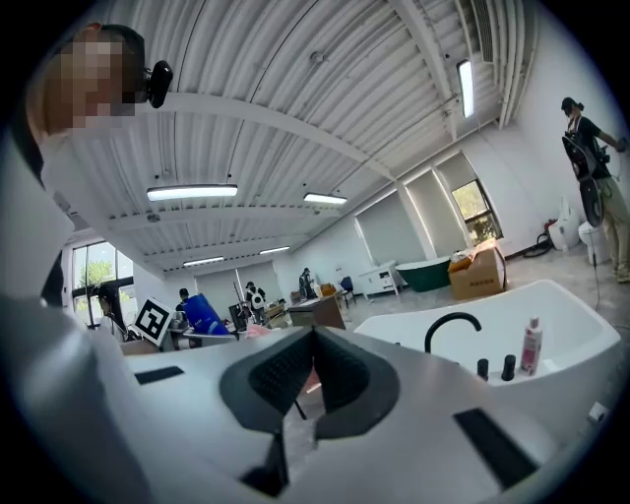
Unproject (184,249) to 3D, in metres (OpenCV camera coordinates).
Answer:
(-3.793, -0.101, 3.394)

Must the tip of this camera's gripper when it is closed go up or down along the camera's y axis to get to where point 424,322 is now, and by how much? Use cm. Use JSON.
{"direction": "down", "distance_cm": 48.7}

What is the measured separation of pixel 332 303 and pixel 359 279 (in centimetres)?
215.6

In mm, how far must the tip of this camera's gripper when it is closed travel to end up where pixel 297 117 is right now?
2161

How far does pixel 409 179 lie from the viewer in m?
3.255

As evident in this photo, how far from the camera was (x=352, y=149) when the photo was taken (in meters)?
2.144

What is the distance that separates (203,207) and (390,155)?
3.876 m

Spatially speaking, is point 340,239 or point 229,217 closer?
point 229,217

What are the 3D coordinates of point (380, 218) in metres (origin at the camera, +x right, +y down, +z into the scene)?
(1.830, -1.020, 4.059)

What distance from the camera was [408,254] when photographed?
143.05 inches

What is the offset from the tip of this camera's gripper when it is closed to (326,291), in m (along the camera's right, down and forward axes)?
(0.318, 1.319, 5.012)

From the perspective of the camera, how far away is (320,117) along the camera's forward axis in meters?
1.494

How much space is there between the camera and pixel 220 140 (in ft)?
4.327

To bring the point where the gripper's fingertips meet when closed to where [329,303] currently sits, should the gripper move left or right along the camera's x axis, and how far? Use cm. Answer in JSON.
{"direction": "right", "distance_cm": 18.6}

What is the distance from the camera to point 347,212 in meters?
4.465

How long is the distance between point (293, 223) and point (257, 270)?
8.354 ft

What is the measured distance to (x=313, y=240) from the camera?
5912 mm

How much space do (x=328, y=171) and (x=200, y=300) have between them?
300.9 cm

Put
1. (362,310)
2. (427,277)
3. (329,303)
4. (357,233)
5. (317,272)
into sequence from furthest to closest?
(317,272) → (357,233) → (362,310) → (427,277) → (329,303)

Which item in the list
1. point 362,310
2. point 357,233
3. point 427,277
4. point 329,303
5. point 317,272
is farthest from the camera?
point 317,272

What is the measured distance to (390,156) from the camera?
2642 mm

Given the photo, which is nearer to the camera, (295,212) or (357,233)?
(295,212)

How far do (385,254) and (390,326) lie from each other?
329.3 centimetres

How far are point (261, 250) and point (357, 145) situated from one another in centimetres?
456.3

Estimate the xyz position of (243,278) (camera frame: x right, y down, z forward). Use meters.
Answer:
(-2.801, 0.951, 5.239)

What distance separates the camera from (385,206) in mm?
3892

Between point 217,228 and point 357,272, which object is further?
point 357,272
